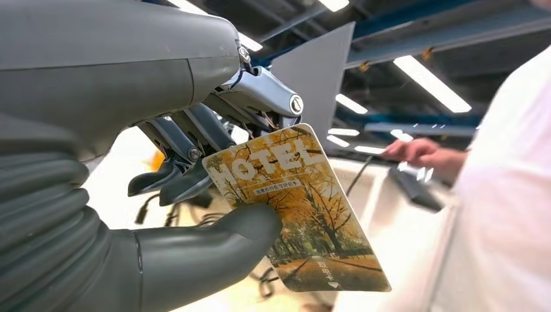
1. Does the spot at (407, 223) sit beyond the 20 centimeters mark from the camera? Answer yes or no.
yes
